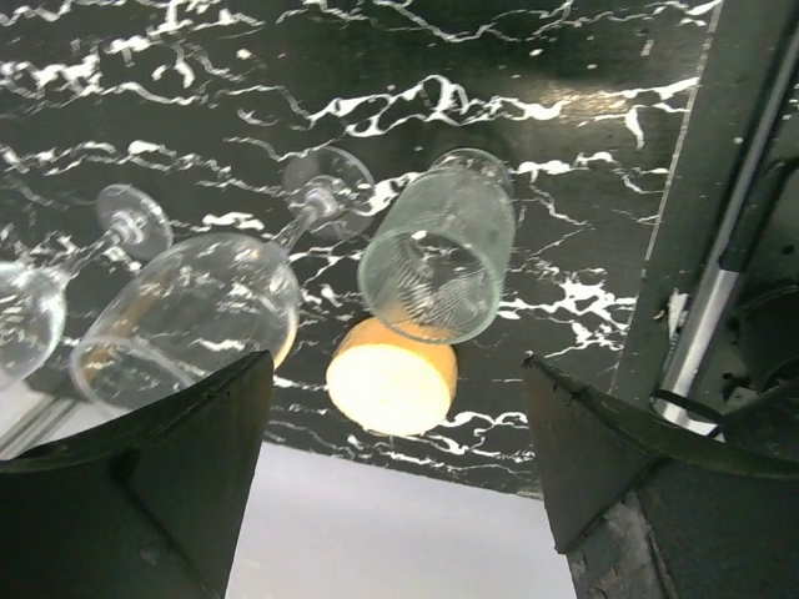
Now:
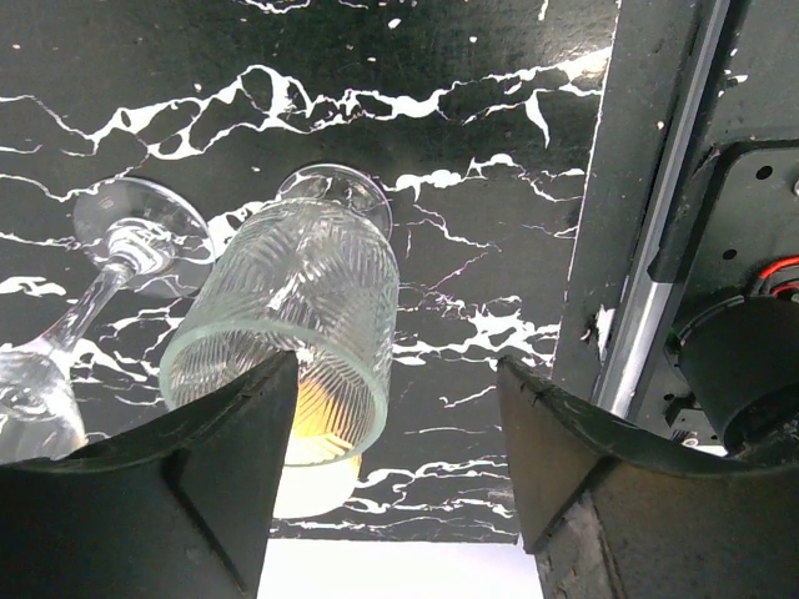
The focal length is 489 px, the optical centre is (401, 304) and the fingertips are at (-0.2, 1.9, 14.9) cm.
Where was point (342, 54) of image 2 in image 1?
[496, 71]
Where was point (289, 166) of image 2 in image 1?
[442, 148]
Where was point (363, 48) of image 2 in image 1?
[512, 68]
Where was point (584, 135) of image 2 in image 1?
[671, 142]
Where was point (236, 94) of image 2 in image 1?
[416, 94]
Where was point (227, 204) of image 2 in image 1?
[393, 172]
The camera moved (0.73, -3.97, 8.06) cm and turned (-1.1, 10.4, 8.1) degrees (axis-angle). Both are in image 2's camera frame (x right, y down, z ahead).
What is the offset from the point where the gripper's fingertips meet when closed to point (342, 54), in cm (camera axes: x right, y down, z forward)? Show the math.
Match in image 1: (496, 71)
Lens distortion: small
Without the rotation = (496, 71) rotated by (1.1, -10.4, -8.1) degrees = (373, 58)
Parallax in x = 373 - 342 = 31 px
Pixels from centre = 373 - 401 = -28 px
Depth = (focal length * move right - pixels from centre * move ahead) / parallax = (489 * 0.73 - (-28) * 8.06) / 31 = (356.97 - (-225.68)) / 31 = 582.65 / 31 = 18.8 cm
Right of the camera = (x - centre x) * depth / focal length = (342 - 401) * 18.8 / 489 = -2.3 cm
Down from the camera = (y - centre y) * depth / focal length = (54 - 304) * 18.8 / 489 = -9.6 cm
Offset = (right, down, depth) - fingertips = (-2.3, -9.6, 18.8) - (-0.2, 1.9, 14.9) = (-2.1, -11.5, 3.9) cm
If I closed now, would that point be between the fingertips? no
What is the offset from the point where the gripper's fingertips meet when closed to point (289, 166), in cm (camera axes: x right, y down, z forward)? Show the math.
Match in image 1: (442, 148)
Lens distortion: small
Without the rotation = (442, 148) rotated by (1.1, -10.4, -8.1) degrees = (330, 139)
Parallax in x = 330 - 289 = 41 px
Pixels from centre = 330 - 401 = -71 px
Depth = (focal length * move right - pixels from centre * move ahead) / parallax = (489 * 0.73 - (-71) * 8.06) / 41 = (356.97 - (-572.26)) / 41 = 929.23 / 41 = 22.7 cm
Right of the camera = (x - centre x) * depth / focal length = (289 - 401) * 22.7 / 489 = -5.2 cm
Down from the camera = (y - centre y) * depth / focal length = (166 - 304) * 22.7 / 489 = -6.4 cm
Offset = (right, down, depth) - fingertips = (-5.2, -6.4, 22.7) - (-0.2, 1.9, 14.9) = (-5.0, -8.3, 7.8) cm
If I closed now, would that point be between the fingertips? no
